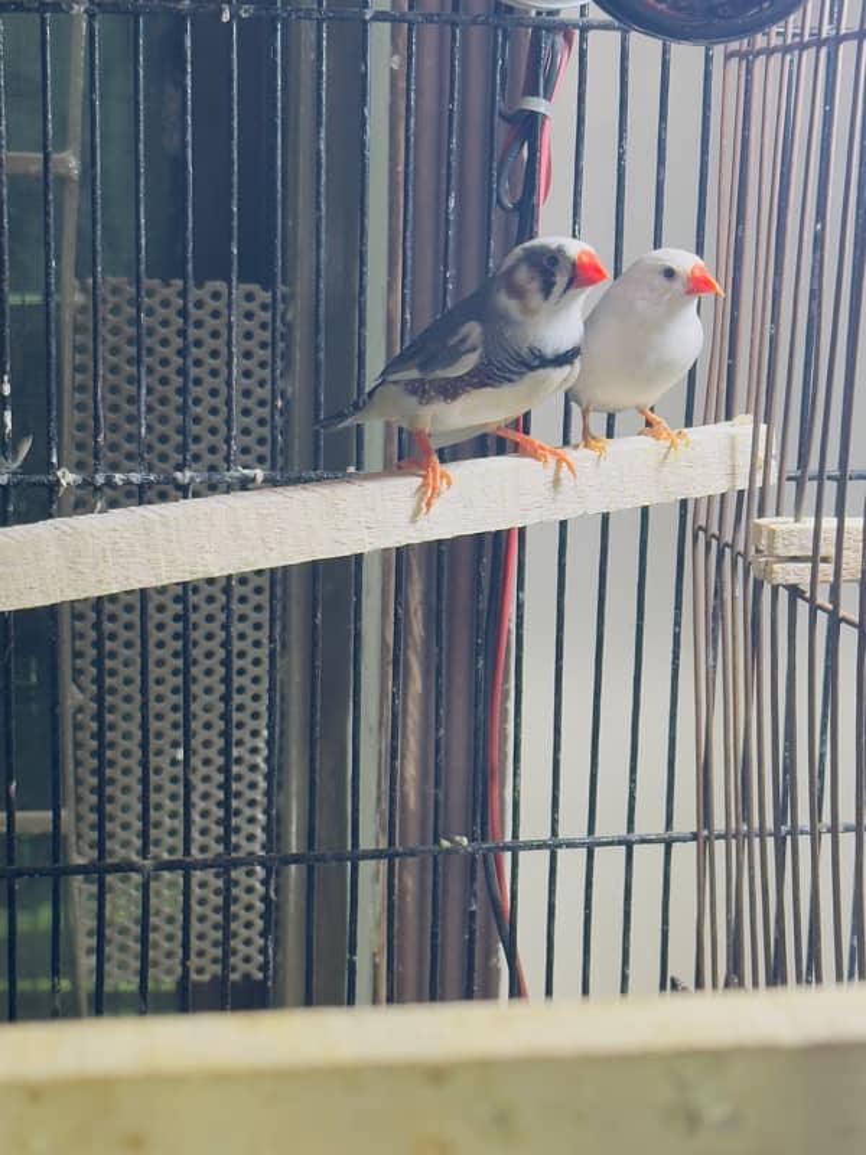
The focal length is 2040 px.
### How far from the camera would you say the red wire at [510, 571] is? Reply in plain English.
The red wire at [510, 571] has a depth from the camera of 703 mm.

### Which one's nearer, the black wire at [526, 233] or the surface at [248, 666]? Reply in plain English.
Of the surface at [248, 666] and the black wire at [526, 233], the one nearer the lens is the black wire at [526, 233].

### Depth of the black metal wire at [101, 449] from the viewer? Reply in plain English.
Measured from the camera, the black metal wire at [101, 449] is 702 mm away.

### I'm wondering how far the black metal wire at [101, 449] is from the black wire at [526, 233]. Reply in plain English.
The black wire at [526, 233] and the black metal wire at [101, 449] are 164 mm apart.

### Please report the distance between the lens and the surface at [648, 927]. Reply in plain English.
The camera sees the surface at [648, 927] at a depth of 895 mm.

### Along the viewing direction, how far away is the surface at [500, 371]? Reply in plain English.
The surface at [500, 371] is at a depth of 631 mm.

